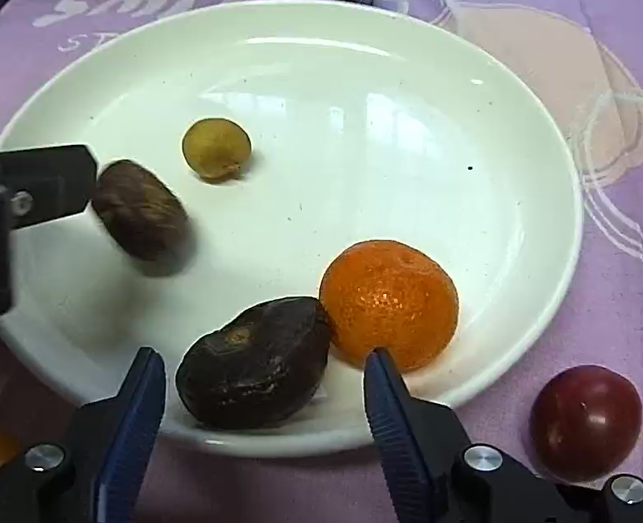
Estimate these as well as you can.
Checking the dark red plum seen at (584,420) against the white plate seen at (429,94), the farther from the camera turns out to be the white plate.
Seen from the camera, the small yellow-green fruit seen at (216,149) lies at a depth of 20.9 cm.
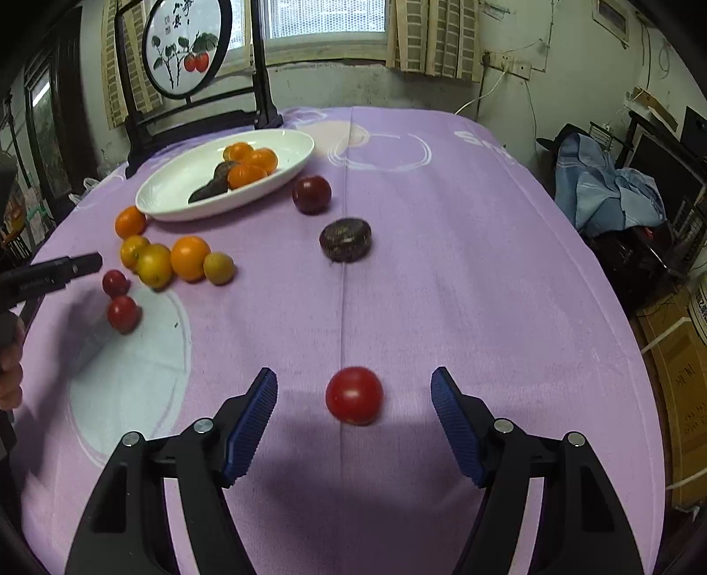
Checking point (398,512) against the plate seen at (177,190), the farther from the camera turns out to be the plate seen at (177,190).
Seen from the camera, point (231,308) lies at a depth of 18.7 cm.
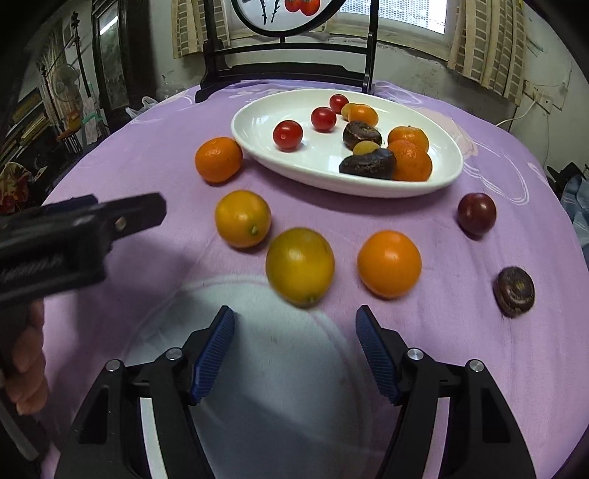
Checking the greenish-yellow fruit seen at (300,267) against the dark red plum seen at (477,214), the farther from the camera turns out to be the dark red plum.
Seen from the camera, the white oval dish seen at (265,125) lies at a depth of 24.5 cm.
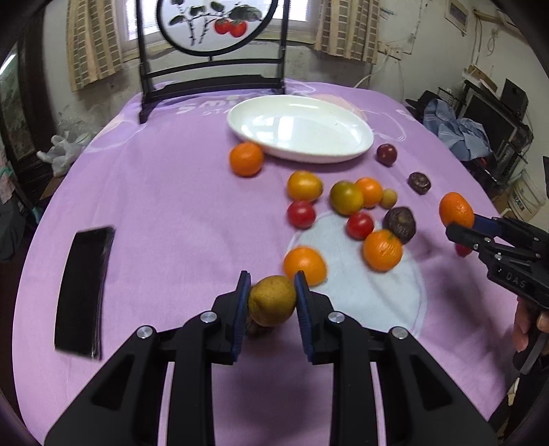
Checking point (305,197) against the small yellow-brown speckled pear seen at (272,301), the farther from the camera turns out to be point (305,197).
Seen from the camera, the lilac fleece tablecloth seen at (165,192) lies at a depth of 24.6 cm.
